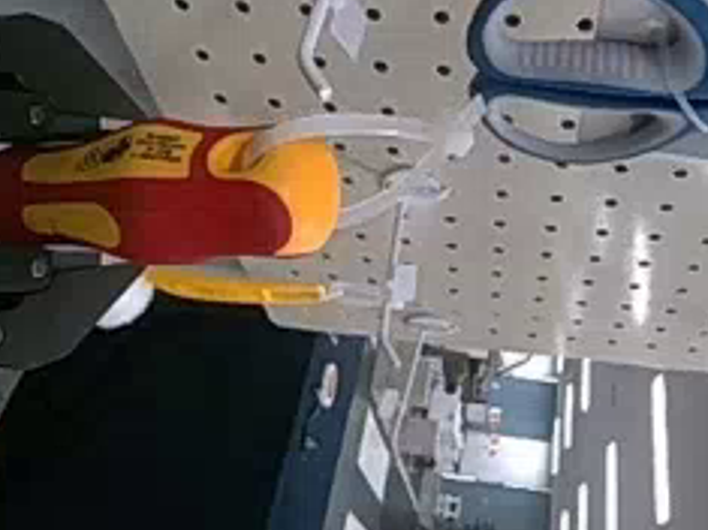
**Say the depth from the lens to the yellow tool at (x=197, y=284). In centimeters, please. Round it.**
~33 cm.

